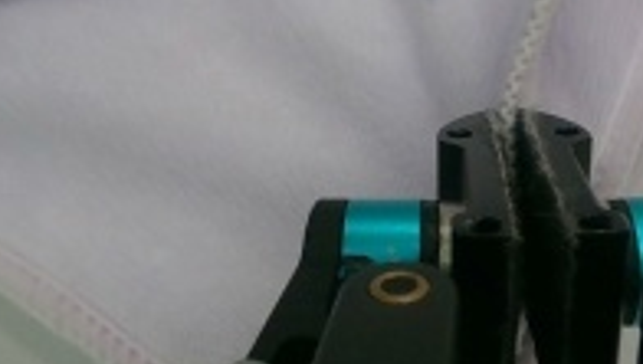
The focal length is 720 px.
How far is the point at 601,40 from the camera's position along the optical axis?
0.439ft

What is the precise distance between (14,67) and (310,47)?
0.07 m

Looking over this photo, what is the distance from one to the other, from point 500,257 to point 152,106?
0.10 meters

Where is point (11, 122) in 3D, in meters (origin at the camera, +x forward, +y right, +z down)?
(0.161, -0.064, -0.013)

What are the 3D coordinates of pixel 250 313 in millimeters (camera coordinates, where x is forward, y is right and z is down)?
(124, -11, 22)

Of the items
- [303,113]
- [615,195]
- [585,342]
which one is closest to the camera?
[585,342]

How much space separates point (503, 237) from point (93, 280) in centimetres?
8.3

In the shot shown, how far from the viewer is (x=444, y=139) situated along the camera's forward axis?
99 mm

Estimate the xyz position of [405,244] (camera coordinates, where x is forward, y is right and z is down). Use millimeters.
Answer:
(84, 10, 7)

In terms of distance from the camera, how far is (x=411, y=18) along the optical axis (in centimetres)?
15.0

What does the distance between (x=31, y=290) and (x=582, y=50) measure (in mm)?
113

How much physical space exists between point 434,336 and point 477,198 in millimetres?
25

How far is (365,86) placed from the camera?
14.4 cm

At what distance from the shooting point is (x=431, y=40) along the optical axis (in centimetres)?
14.5

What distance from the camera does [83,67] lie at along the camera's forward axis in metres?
0.16

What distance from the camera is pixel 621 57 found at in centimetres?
13.0

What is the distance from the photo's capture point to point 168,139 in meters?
0.15

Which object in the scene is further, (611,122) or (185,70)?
(185,70)

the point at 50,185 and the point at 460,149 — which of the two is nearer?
the point at 460,149

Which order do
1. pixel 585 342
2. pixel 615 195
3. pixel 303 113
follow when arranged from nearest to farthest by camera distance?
pixel 585 342 → pixel 615 195 → pixel 303 113

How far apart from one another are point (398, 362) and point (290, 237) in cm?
7.2

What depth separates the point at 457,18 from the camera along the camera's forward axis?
145mm

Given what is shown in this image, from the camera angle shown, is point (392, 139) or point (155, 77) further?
point (155, 77)
